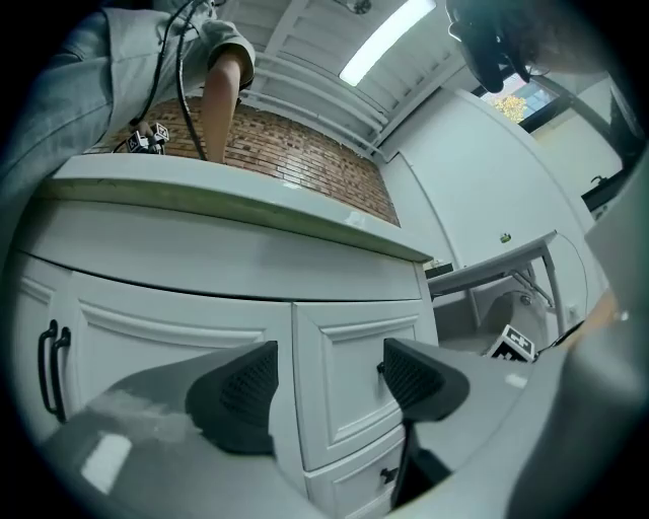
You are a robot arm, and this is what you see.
distance from camera to the spot at pixel (x=419, y=251) (inches)? No need to be exact.
about 12 inches

Compare the depth of the spot at pixel (x=323, y=391) and the spot at pixel (x=365, y=153); which is closer to the camera?
the spot at pixel (x=323, y=391)

Tell me: the spot at pixel (x=261, y=354) or the spot at pixel (x=445, y=254), which is nearer the camera?
the spot at pixel (x=261, y=354)

Along the viewing direction, how far away is the spot at pixel (x=208, y=362) (inches)? No need to be exact.
about 2 inches

I'm wondering how far the spot at pixel (x=233, y=213) is from the spot at pixel (x=208, y=362). Measure in inches. No need to be exact.
about 6 inches

How much distance lies between the spot at pixel (x=419, y=251) and the spot at pixel (x=323, y=391), point to point (inches)? No need to be exact.
about 12 inches

How far away does the spot at pixel (x=233, y=213) sit from the point where this was shot (inches)? No need to be exact.
about 6 inches

